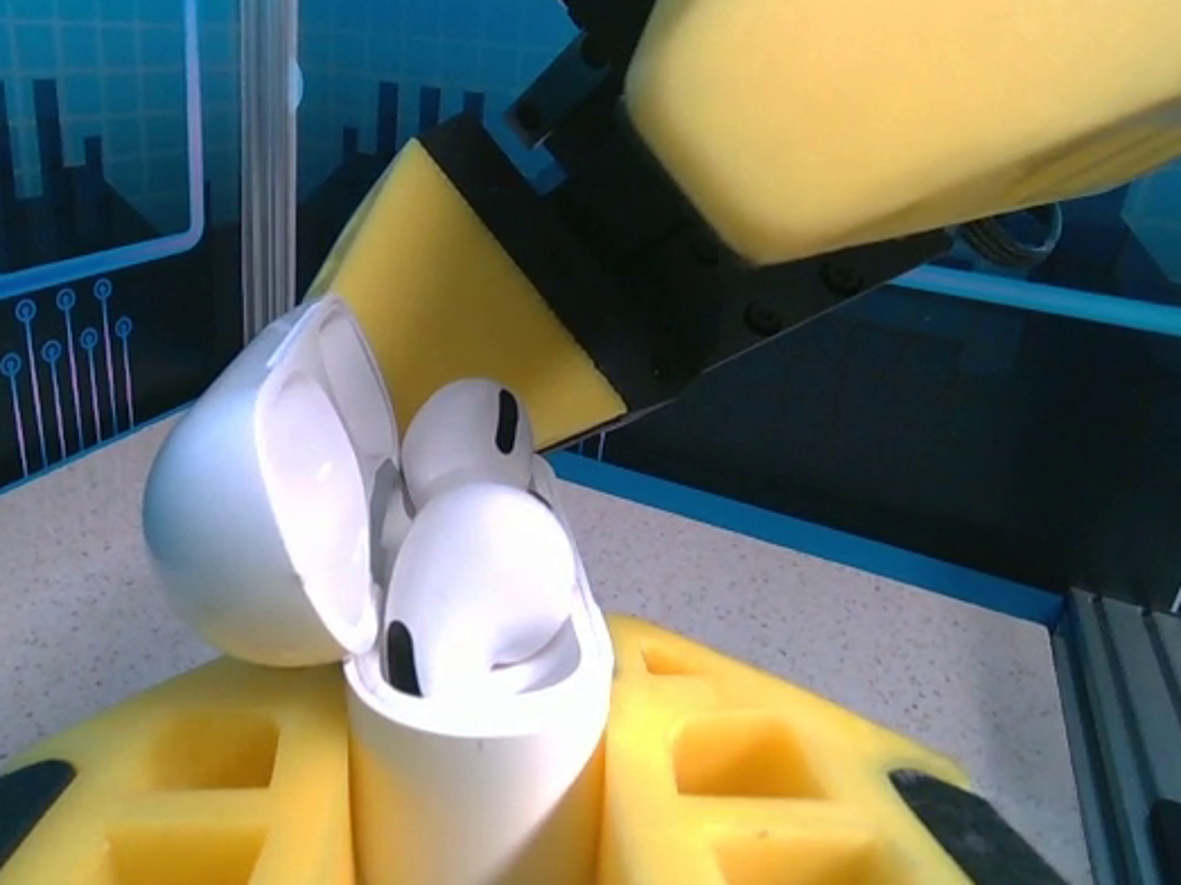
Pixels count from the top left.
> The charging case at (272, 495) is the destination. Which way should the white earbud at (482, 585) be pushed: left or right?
left
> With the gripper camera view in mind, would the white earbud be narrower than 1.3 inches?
Yes.
